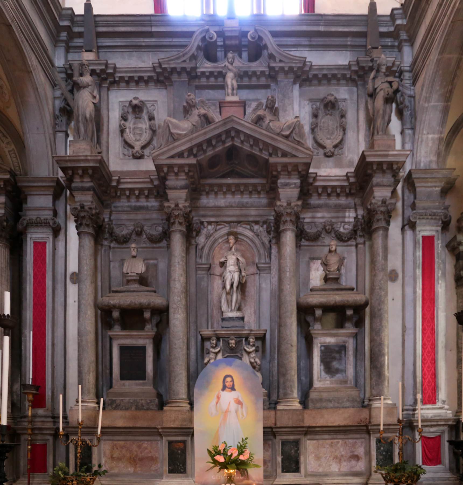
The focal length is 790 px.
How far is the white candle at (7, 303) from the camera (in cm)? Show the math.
Edges: (7, 291), (7, 314)
Actual size ≈ 23.5 cm
Apparent size = 314 - 291 = 23 px
Distance from the camera = focal length * actual size / apparent size = 790 * 23.5 / 23 = 807.2 cm
